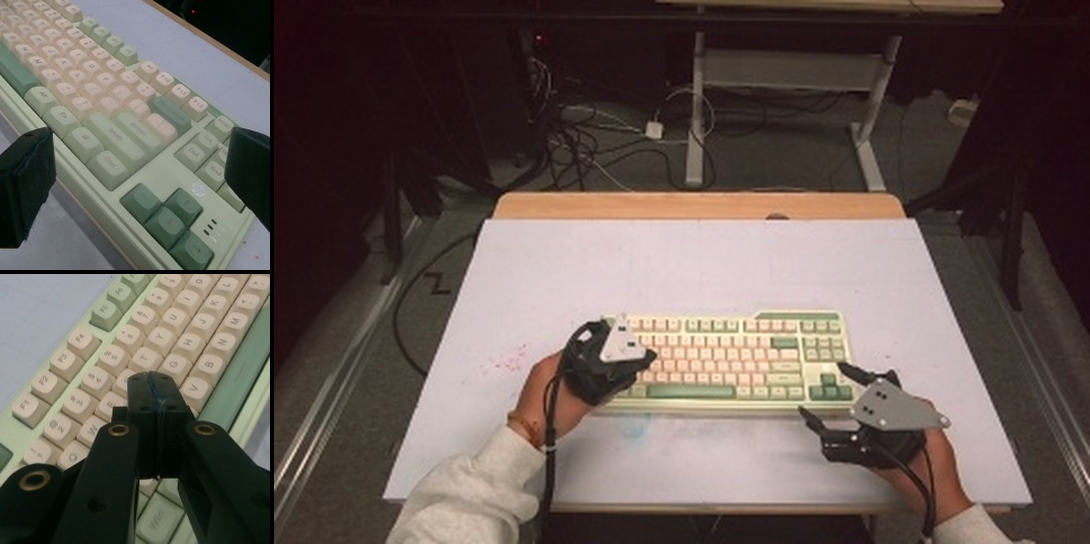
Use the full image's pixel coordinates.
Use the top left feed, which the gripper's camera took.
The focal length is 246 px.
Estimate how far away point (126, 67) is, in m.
0.23
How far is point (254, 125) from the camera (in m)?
0.29
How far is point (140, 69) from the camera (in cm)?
22.6
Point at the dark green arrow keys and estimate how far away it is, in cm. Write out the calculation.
Pixel: (168, 216)
Endpoints: (153, 215), (177, 239)
Size in the image = √((177 - 153)² + (239 - 215)²) = 34 px
Actual size ≈ 1.7 cm
Depth = focal length × actual size / size in the image = 246 × 1.7 / 34 = 12.3 cm
